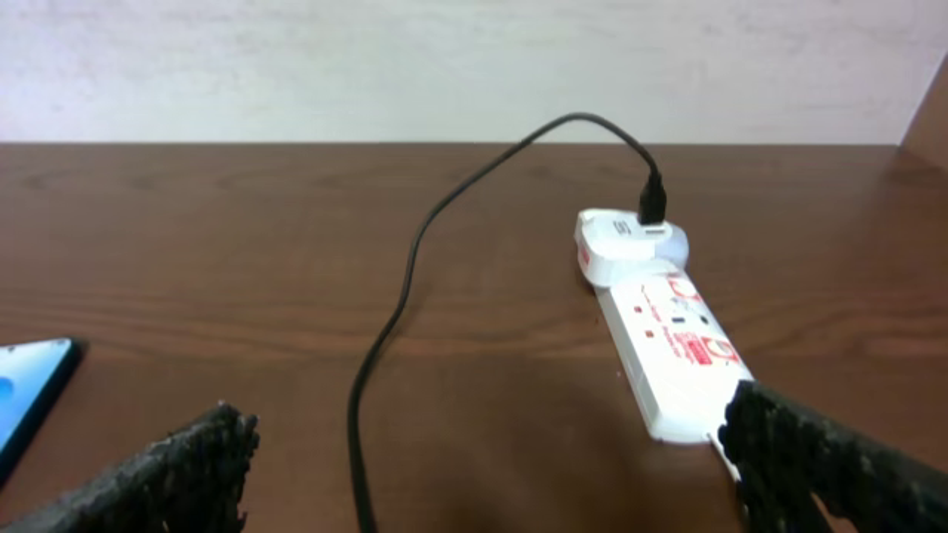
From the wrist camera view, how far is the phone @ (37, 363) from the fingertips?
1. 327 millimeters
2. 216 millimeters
1
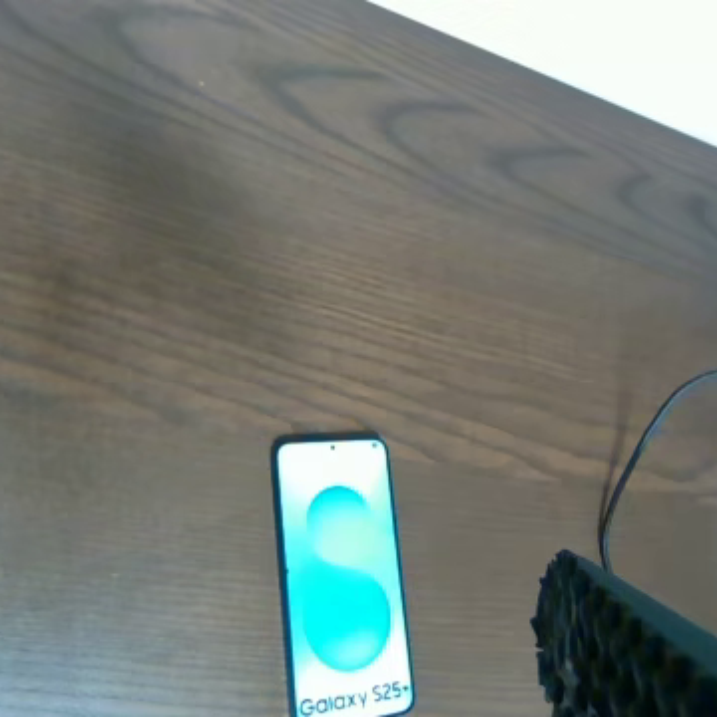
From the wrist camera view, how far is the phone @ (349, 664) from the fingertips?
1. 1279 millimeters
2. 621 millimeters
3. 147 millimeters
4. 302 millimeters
4
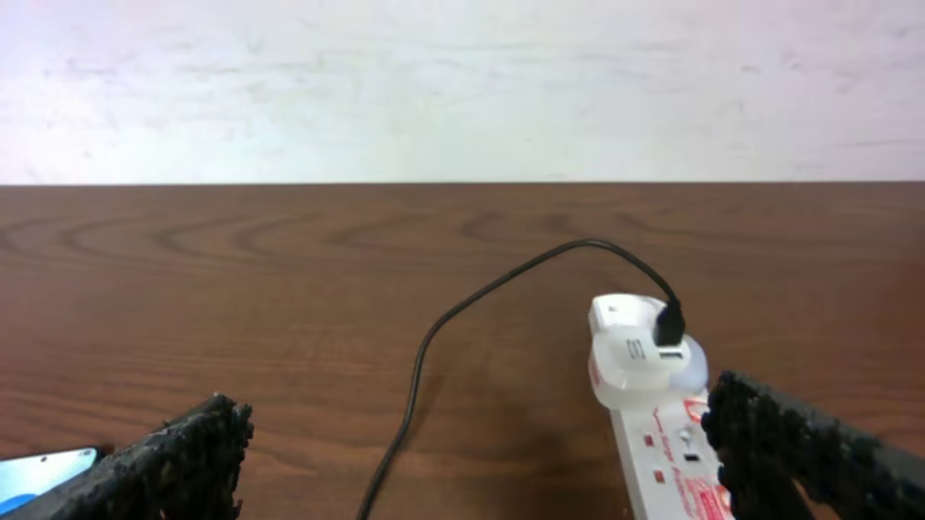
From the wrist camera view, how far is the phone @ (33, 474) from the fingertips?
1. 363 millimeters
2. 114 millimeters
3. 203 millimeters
1
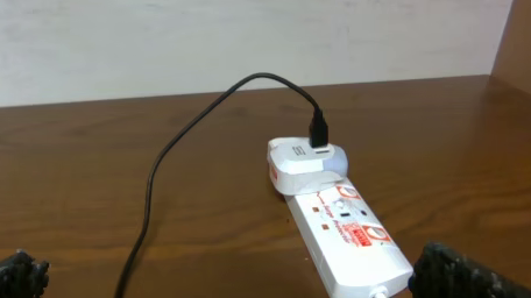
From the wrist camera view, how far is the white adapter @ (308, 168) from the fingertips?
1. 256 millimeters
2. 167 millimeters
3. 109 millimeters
1
